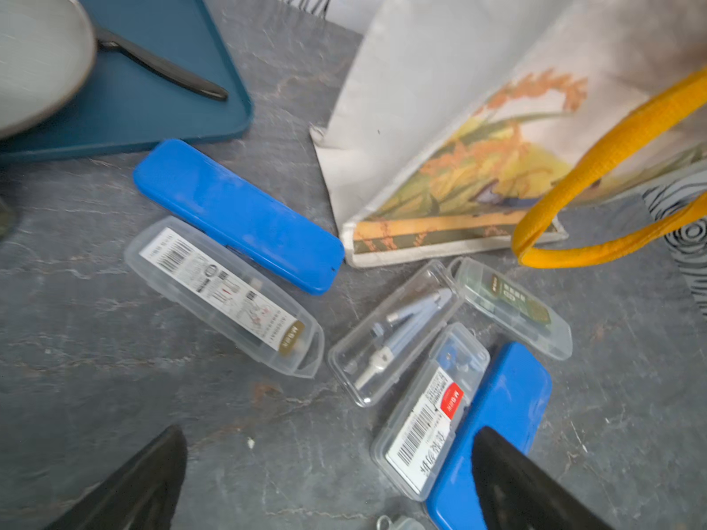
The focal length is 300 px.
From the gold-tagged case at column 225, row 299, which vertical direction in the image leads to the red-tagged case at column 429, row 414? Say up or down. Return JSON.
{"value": "down"}

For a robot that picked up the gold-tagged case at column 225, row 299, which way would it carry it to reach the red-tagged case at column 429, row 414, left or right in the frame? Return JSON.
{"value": "right"}

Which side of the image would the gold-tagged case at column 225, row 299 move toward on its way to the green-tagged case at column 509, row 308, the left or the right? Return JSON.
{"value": "right"}

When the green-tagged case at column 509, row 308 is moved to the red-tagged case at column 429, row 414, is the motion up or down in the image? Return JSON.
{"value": "down"}

